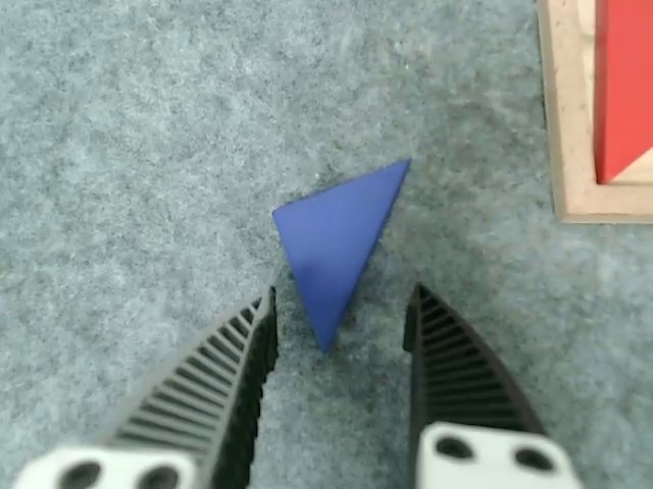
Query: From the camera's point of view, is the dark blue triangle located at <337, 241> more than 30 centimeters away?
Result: No.
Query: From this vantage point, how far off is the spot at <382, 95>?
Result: 13.7 centimeters.
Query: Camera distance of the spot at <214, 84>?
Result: 13.9 centimeters.
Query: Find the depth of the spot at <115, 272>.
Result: 13.4 centimeters.
